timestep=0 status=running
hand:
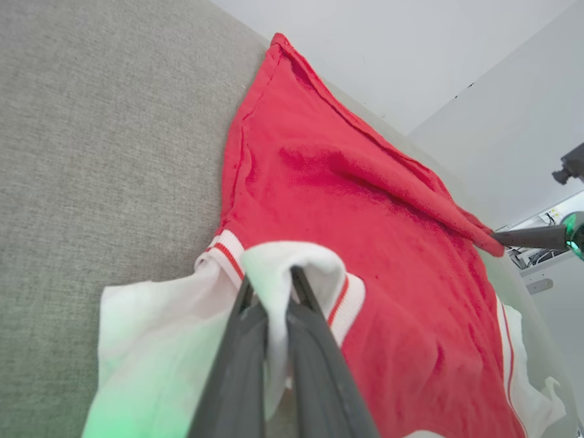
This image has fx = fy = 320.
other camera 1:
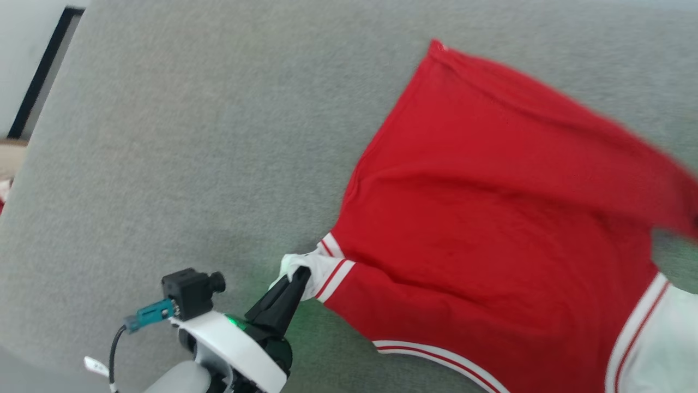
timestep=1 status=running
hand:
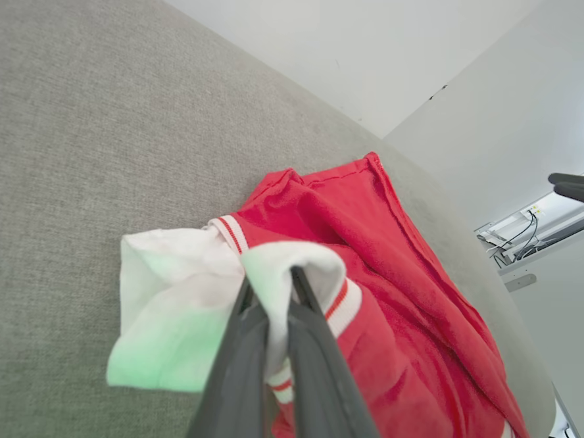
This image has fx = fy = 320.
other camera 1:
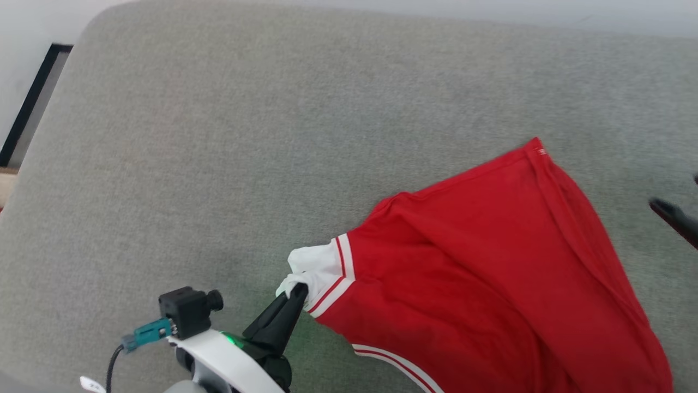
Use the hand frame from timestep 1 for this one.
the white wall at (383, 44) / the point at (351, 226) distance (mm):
534
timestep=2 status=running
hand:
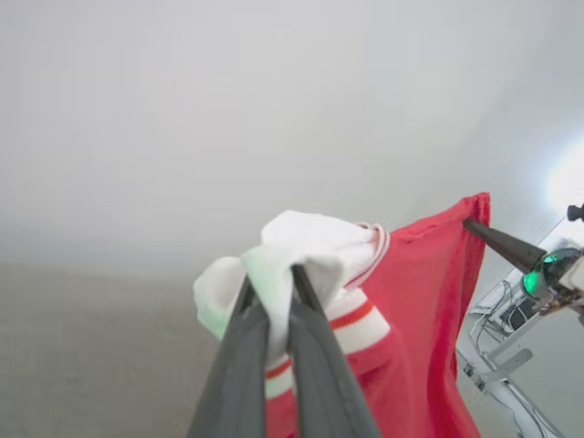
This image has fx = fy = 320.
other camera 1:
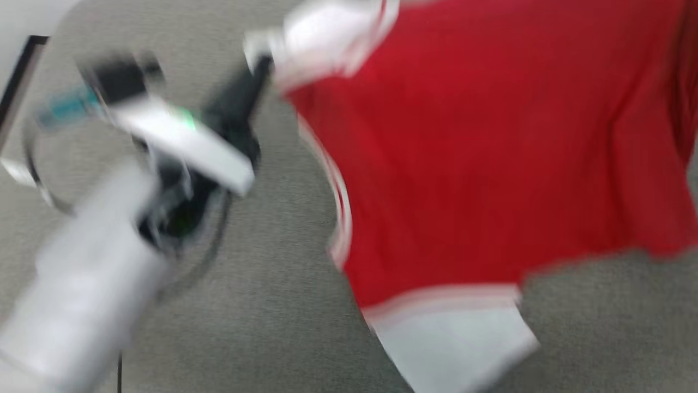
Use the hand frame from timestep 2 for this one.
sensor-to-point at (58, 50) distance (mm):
314
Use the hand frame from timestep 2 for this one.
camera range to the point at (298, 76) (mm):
435
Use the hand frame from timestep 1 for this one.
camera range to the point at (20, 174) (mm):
138
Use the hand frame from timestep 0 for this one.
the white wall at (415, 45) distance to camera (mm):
622
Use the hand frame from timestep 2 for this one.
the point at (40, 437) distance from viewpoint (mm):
200
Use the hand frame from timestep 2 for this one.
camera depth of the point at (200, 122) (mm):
421
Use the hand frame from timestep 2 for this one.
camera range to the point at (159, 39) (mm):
343
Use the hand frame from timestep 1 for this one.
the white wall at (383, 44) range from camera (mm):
631
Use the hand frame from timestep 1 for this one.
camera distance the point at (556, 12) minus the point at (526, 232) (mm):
-859
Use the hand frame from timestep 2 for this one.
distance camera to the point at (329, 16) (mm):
401
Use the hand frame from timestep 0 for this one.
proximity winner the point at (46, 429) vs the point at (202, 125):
point at (46, 429)
